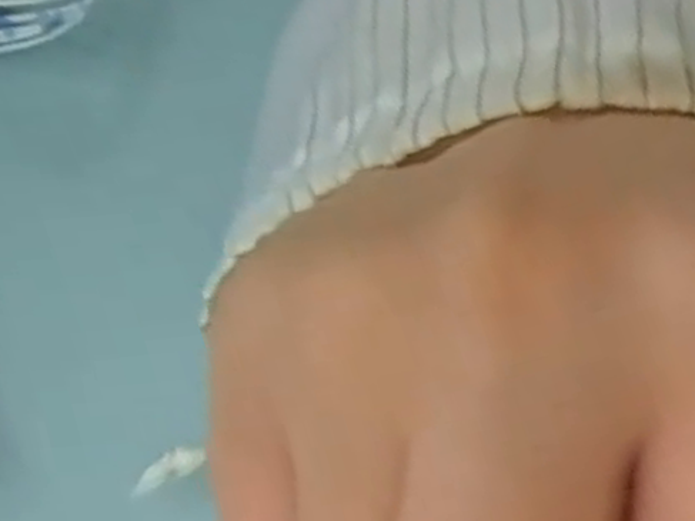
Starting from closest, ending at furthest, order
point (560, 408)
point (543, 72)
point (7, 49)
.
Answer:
point (560, 408) < point (543, 72) < point (7, 49)

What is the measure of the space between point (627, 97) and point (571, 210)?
0.035m

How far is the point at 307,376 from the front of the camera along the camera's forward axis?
0.377ft

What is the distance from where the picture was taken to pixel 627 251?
4.05 inches

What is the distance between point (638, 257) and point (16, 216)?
193mm

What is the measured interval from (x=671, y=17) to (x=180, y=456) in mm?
111

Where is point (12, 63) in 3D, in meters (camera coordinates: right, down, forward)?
(-0.089, -0.053, 0.300)

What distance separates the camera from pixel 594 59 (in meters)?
0.140

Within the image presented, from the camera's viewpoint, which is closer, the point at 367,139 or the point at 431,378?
the point at 431,378

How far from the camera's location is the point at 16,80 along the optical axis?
0.295 metres

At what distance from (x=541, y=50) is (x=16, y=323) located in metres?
0.140

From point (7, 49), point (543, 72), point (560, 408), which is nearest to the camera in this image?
point (560, 408)

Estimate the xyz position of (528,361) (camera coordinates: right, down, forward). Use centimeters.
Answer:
(1.6, 0.9, 10.0)

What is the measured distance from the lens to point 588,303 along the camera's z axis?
0.101m

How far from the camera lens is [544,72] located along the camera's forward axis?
0.142 meters

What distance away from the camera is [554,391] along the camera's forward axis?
10.0cm

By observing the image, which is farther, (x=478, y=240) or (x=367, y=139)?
(x=367, y=139)

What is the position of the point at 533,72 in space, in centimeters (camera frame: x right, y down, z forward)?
(2.4, -2.4, 14.2)

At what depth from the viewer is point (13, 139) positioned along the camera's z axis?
28.1 cm

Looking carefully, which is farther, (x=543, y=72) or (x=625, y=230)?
(x=543, y=72)

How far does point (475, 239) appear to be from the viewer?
0.350ft

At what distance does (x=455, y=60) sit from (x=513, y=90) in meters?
0.013
